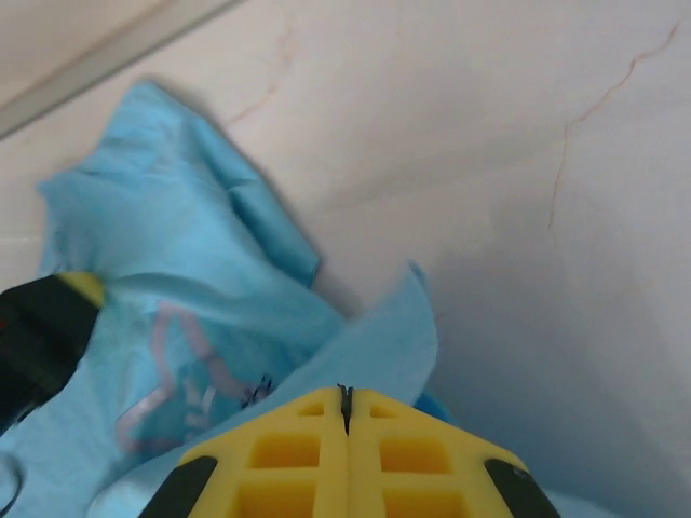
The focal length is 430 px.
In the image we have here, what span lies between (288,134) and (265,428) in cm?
21.7

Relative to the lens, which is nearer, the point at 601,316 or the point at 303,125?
the point at 601,316

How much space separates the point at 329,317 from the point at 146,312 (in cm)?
14.9

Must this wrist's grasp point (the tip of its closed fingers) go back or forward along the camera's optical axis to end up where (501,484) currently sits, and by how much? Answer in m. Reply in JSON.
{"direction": "back", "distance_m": 0.038}

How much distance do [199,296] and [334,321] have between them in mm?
104

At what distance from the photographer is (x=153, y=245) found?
12.09 inches

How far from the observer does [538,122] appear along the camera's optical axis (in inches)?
8.22

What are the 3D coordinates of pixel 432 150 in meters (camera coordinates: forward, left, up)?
(0.229, -0.048, 0.059)

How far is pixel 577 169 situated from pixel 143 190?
0.914 ft

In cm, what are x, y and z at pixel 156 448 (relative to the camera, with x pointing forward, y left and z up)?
(31.9, 14.2, -14.4)

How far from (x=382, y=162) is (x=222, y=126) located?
113 mm

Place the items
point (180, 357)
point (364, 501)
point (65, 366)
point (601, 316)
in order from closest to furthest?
point (364, 501) → point (601, 316) → point (65, 366) → point (180, 357)

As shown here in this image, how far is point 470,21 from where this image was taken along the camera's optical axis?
0.22 meters

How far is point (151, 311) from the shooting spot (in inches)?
12.14

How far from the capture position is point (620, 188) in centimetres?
19.8

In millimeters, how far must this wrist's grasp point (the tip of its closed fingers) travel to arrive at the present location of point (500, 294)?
151

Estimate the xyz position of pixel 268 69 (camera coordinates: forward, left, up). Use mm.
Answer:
(262, 47, 118)

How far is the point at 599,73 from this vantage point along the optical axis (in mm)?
198

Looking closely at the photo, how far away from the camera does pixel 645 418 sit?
20.1cm

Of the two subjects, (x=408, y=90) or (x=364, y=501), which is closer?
(x=364, y=501)

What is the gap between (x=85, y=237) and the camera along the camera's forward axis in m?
0.33

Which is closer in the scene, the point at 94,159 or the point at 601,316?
the point at 601,316

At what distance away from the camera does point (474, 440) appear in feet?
0.22

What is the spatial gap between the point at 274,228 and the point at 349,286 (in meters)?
0.06

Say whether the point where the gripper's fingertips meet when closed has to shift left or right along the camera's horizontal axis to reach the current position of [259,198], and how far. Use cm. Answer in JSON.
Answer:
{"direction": "left", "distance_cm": 5.5}

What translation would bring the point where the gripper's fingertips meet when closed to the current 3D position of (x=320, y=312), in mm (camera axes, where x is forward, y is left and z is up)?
(162, 15, 2)

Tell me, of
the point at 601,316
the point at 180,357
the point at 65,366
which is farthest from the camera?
the point at 180,357
